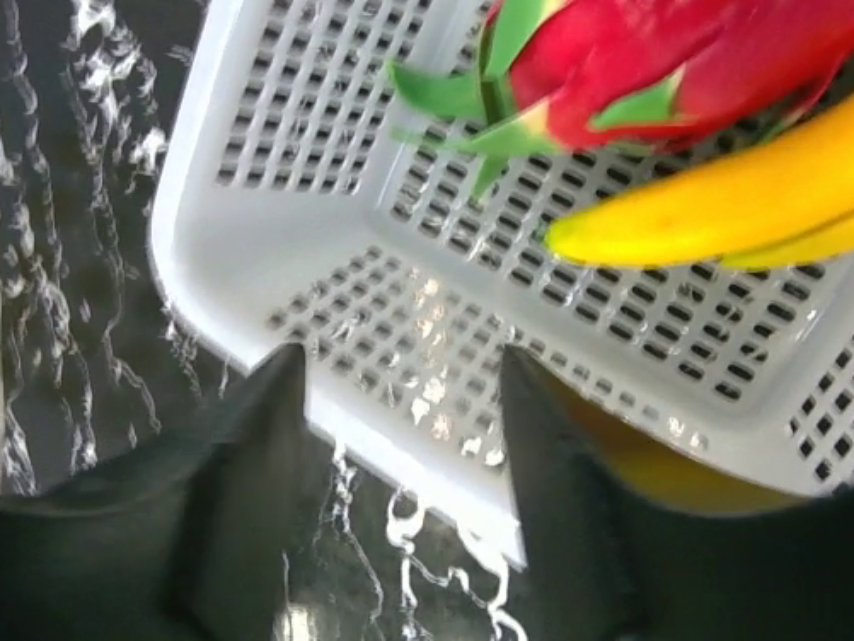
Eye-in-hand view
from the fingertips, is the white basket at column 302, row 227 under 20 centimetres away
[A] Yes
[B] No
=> [A]
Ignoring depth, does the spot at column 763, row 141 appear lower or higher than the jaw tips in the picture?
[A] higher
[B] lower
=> [A]
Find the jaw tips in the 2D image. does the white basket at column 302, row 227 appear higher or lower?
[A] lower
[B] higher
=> [B]
